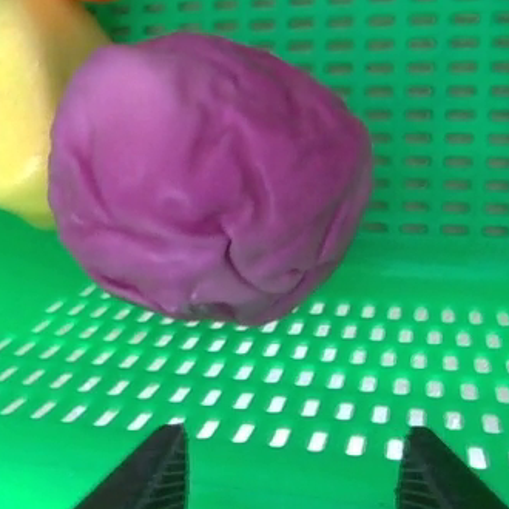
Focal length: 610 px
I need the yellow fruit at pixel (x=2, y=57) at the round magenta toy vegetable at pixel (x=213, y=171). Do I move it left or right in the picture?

Right

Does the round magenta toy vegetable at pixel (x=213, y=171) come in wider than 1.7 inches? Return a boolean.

True

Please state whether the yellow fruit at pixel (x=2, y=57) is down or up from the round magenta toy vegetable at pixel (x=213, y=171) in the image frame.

Up

